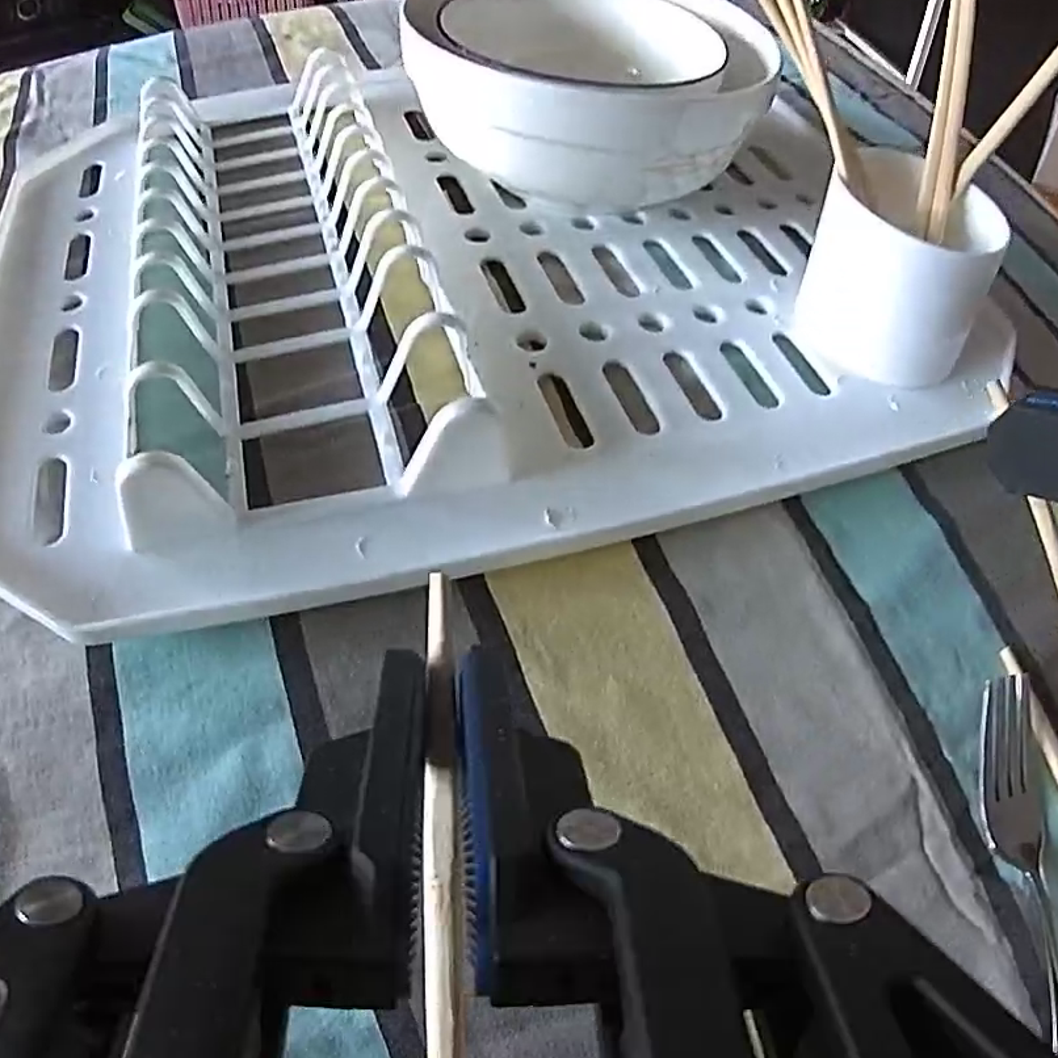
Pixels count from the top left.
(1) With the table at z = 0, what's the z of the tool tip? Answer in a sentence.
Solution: To bring its tips level with the table, the hand must descend 66 mm.
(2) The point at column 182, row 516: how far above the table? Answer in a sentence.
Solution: Relative to the table, the height of the point at column 182, row 516 is 21 mm.
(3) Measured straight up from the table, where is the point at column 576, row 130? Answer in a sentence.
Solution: The point at column 576, row 130 is 62 mm above the table.
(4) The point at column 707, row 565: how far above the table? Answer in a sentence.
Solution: Measured up from the table, the point at column 707, row 565 is at 0 mm.
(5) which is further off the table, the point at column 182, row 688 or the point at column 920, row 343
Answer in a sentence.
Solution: Of the point at column 182, row 688 and the point at column 920, row 343, the point at column 920, row 343 is higher.
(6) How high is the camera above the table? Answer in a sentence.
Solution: The camera is 190 mm above the table.
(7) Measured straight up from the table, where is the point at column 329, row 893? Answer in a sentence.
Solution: Measured up from the table, the point at column 329, row 893 is at 105 mm.
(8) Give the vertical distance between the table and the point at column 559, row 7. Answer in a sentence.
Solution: Relative to the table, the height of the point at column 559, row 7 is 68 mm.
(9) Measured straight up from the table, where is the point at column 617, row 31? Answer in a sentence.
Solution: The point at column 617, row 31 is 61 mm above the table.
